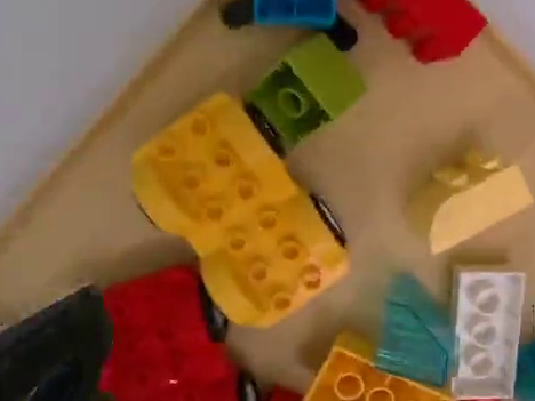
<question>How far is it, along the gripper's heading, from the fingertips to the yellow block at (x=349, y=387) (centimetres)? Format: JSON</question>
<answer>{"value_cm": 6.3}</answer>
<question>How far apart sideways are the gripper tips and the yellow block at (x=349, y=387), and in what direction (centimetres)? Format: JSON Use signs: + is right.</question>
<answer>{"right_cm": 1.1}</answer>
